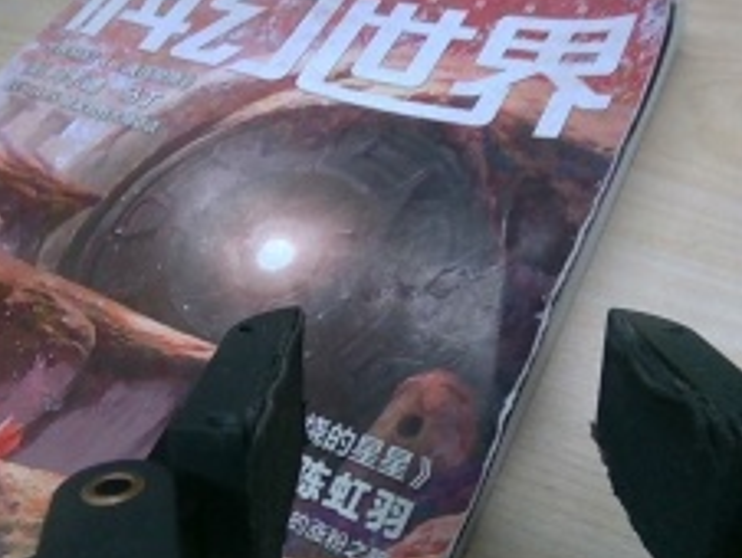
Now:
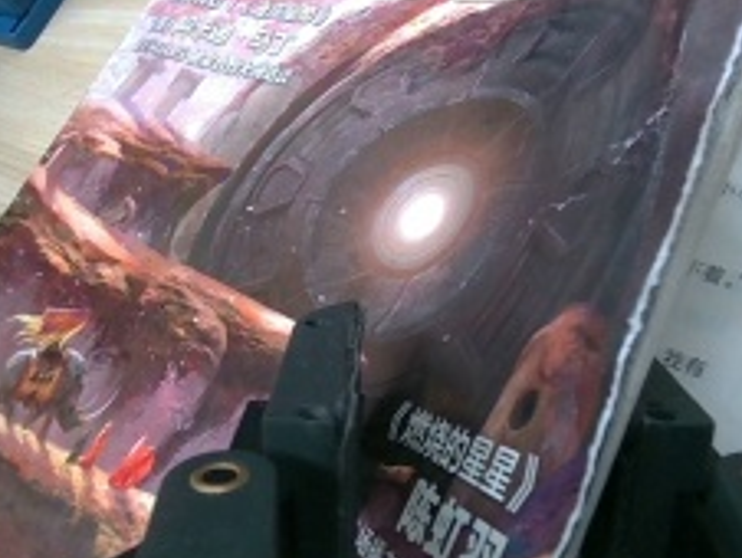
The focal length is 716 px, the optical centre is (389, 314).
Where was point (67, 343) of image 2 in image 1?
out of view
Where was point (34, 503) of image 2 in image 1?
out of view
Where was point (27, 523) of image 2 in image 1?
out of view
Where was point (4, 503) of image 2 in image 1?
out of view
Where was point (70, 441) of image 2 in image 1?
out of view
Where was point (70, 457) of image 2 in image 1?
out of view
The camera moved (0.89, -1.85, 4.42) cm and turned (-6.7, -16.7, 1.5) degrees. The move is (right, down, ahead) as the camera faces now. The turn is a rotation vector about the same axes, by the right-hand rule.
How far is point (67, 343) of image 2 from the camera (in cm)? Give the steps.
In image 1: out of view, so can't triangulate
Depth ~ 15.6 cm
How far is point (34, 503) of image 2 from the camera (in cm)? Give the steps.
In image 1: out of view, so can't triangulate
Depth ~ 14.1 cm
